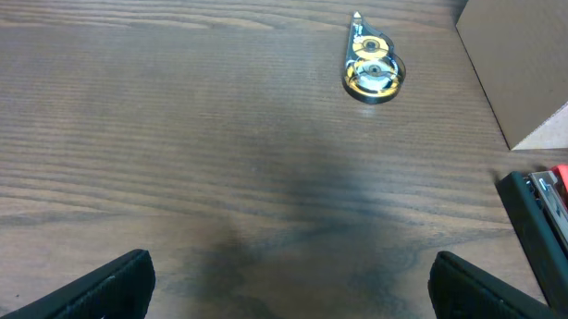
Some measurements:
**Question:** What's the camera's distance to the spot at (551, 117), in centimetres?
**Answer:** Roughly 16.8 centimetres.

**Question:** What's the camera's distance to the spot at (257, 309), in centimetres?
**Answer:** Roughly 16.3 centimetres.

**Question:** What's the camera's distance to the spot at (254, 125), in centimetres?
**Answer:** Roughly 22.3 centimetres.

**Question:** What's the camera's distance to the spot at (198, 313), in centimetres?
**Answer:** Roughly 16.3 centimetres.

